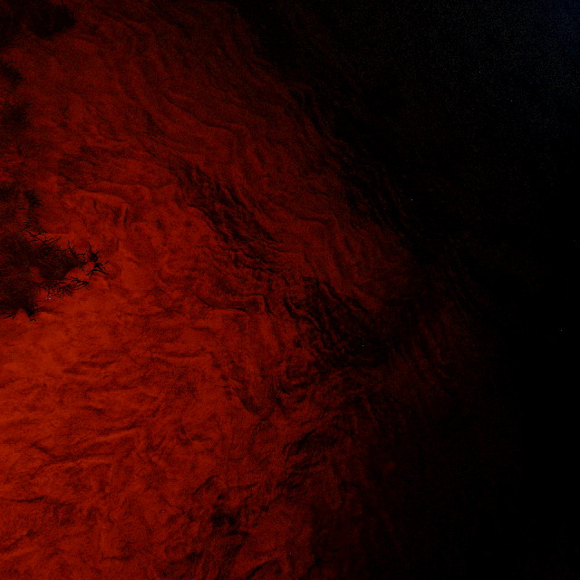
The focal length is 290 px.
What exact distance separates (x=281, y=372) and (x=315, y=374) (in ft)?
1.16

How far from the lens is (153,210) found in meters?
2.52

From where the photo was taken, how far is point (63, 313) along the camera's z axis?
80.9 inches

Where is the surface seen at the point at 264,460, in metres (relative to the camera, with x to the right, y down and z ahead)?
(-0.21, 1.36, 2.31)

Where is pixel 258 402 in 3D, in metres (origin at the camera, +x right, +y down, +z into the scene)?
(-0.26, 0.94, 2.41)

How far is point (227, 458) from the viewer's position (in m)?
2.21

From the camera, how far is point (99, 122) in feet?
8.48

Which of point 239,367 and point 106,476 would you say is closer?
point 106,476

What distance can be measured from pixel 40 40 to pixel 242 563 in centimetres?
453

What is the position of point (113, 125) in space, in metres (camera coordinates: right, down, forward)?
(-1.61, -1.50, 2.65)

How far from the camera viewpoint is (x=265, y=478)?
7.39 ft

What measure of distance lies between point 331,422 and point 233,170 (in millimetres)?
2648

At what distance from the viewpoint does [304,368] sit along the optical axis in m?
2.67

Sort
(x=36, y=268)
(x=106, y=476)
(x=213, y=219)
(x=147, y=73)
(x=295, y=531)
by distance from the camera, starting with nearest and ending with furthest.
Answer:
(x=106, y=476)
(x=36, y=268)
(x=295, y=531)
(x=213, y=219)
(x=147, y=73)

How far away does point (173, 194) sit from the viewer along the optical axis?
2.69 m

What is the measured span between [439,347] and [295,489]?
7.40 ft

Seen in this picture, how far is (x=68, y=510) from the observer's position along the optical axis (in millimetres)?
1779

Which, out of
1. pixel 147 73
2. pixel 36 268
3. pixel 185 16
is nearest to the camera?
pixel 36 268

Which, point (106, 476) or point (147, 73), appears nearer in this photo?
point (106, 476)

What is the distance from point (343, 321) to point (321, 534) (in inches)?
70.8

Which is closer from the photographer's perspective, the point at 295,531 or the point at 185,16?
the point at 295,531

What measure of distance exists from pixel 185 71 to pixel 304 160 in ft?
5.21

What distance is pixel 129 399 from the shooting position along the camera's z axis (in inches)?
81.0
